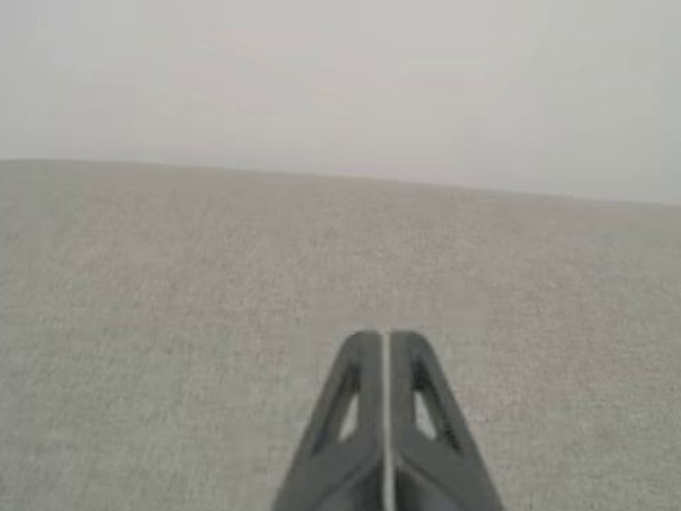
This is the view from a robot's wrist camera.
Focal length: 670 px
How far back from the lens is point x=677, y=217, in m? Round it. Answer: 0.47 m
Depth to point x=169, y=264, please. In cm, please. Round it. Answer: 38 cm
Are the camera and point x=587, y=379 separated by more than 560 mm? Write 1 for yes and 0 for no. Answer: 0
